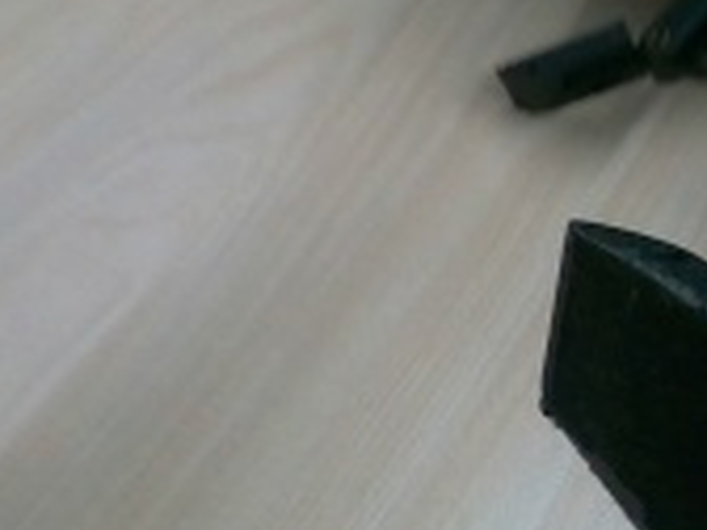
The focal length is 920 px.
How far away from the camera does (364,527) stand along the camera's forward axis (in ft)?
0.79

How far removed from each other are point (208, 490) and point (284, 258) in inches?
2.85

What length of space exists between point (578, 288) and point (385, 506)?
0.16 meters

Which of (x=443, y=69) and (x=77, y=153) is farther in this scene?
(x=443, y=69)

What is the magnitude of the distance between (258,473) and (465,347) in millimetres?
73

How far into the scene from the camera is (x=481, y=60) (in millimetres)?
334

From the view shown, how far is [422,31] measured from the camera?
334 millimetres

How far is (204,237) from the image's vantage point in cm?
26.6

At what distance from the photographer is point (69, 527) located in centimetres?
21.7

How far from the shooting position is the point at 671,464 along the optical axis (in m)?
0.09

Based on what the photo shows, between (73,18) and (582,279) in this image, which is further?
(73,18)

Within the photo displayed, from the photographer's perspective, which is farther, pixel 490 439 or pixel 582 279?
pixel 490 439

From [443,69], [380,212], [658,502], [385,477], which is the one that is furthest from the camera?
[443,69]

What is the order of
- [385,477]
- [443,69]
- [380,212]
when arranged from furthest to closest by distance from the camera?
[443,69], [380,212], [385,477]

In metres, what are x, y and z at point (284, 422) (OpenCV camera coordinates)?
(-0.019, 0.042, 0.247)

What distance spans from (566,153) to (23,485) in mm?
205

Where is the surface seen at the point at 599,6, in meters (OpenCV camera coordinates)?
(0.090, -0.098, 0.365)

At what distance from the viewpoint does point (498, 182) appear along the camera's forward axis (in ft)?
1.01

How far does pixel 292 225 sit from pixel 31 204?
7.8 cm

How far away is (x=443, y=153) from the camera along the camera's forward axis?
1.010 feet

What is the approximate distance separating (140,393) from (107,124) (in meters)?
0.09

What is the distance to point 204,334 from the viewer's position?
25.2 centimetres

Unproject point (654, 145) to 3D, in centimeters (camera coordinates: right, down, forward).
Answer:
(10.0, -4.1, 33.6)
